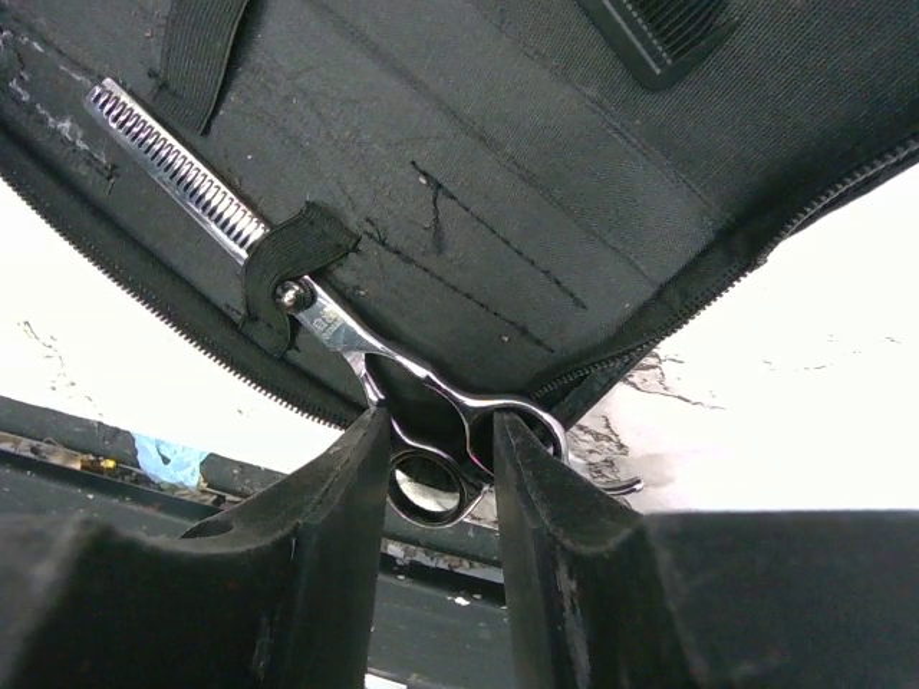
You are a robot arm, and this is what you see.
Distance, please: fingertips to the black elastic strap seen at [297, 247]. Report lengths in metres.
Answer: 0.058
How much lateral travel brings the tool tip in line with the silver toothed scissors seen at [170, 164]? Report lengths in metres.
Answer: 0.070 left
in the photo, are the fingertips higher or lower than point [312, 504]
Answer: Higher.
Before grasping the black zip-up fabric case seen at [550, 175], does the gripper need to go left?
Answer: No.
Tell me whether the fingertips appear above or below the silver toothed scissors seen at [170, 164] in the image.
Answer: Below.
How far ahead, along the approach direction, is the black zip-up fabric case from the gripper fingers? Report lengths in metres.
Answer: 0.031
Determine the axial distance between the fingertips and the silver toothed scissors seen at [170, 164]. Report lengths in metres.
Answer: 0.049
